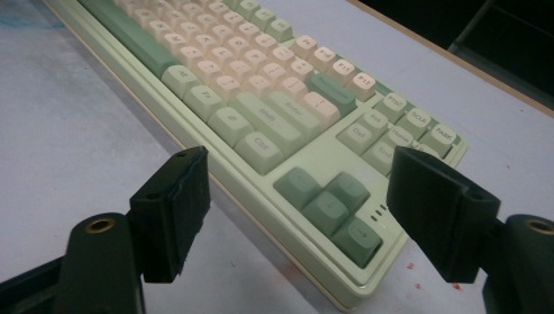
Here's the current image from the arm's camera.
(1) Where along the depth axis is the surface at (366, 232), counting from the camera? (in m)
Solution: about 0.132m
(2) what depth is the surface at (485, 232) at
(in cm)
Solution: about 6.9cm
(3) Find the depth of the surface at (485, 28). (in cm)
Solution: about 130.9cm
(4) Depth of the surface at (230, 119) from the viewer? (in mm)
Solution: about 159mm
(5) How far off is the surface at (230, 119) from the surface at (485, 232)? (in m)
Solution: about 0.125m
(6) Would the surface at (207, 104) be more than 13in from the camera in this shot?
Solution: no
